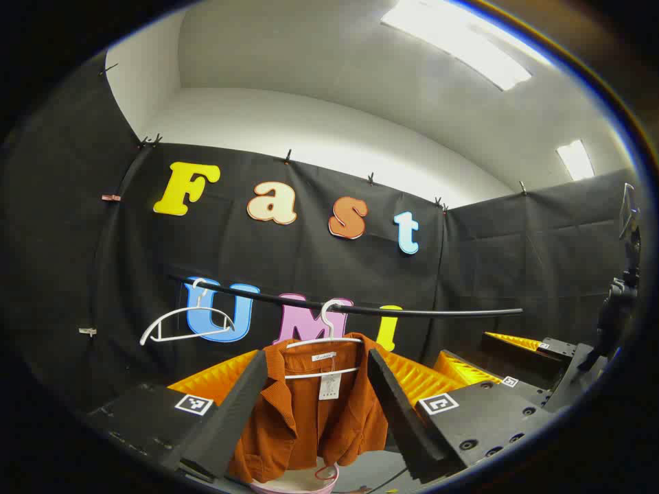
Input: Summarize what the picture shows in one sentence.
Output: A fisheye view past a gripper's yellow and black fingers shows a rust-orange garment hanging from a rod in front of a black cloth backdrop with colorful letters.
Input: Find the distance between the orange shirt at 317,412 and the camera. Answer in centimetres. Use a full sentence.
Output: The orange shirt at 317,412 sits 39.1 centimeters from the camera.
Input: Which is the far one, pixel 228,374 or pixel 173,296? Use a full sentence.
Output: Checking pixel 228,374 against pixel 173,296, the farther from the camera turns out to be pixel 173,296.
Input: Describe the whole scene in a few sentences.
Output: A rust-orange garment with a tag hangs on a white hanger from a dark rod, with an empty white hanger to its left. Behind them, black cloth covers the walls and holds colorful letters reading "Fast UMI". Black and yellow gripper parts with square markers reach in from the bottom, and lights shine from the pale ceiling.
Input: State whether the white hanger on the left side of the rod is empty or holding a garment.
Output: Empty
